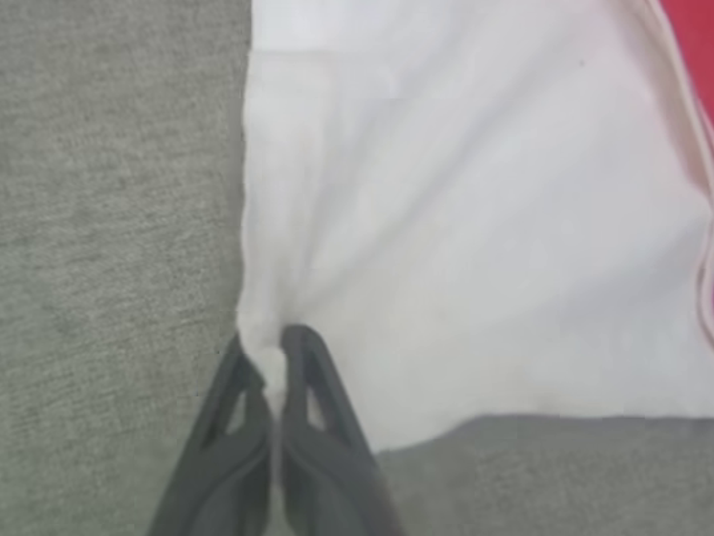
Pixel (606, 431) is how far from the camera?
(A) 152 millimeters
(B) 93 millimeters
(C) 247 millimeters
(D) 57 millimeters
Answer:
A
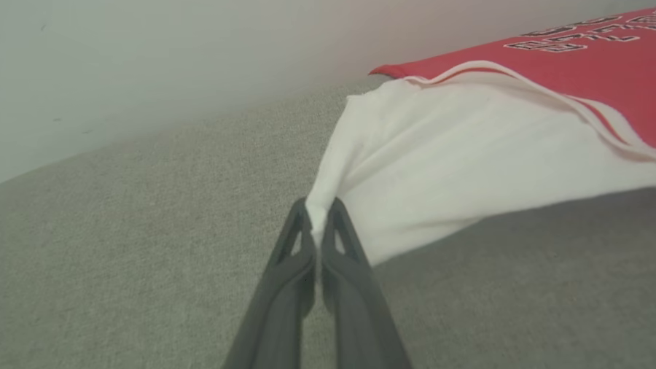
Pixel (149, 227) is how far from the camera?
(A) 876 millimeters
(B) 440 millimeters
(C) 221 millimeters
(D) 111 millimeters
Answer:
C
